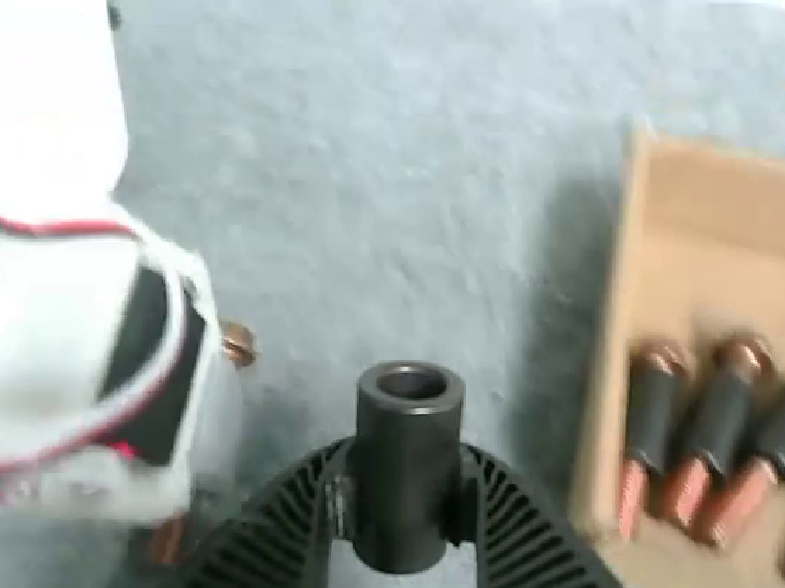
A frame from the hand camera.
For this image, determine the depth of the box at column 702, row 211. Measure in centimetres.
24.7 centimetres.
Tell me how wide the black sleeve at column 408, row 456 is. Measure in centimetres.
2.1 centimetres.
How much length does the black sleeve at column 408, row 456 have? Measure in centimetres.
3.9 centimetres.
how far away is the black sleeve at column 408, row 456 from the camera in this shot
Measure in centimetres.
10.6 centimetres.
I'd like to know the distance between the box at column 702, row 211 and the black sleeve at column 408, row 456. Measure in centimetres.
19.0 centimetres.
